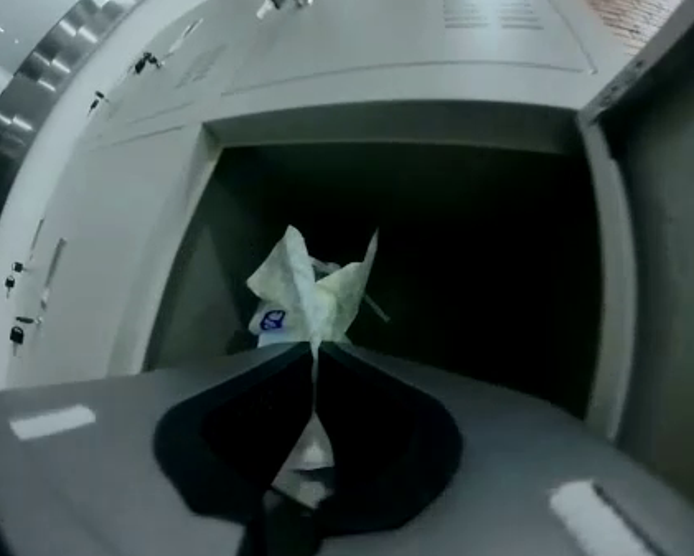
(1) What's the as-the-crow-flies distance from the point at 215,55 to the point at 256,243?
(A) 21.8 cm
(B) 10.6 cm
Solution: A
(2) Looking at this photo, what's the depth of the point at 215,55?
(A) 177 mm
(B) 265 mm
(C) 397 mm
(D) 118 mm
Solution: A
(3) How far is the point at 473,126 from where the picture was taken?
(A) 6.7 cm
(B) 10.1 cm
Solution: B
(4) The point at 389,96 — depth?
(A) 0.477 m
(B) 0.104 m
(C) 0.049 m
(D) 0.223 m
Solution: B
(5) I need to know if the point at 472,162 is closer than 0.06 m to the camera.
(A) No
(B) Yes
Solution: A
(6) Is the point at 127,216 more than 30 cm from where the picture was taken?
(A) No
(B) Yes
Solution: A
